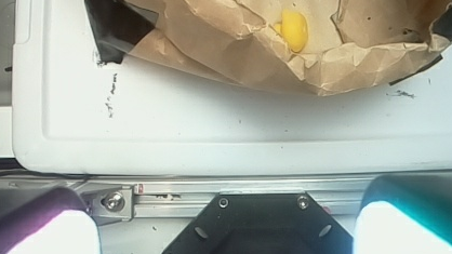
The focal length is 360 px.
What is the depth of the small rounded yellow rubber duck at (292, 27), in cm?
29.2
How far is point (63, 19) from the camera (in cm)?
30.7
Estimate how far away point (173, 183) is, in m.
0.292
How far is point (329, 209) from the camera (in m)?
0.284
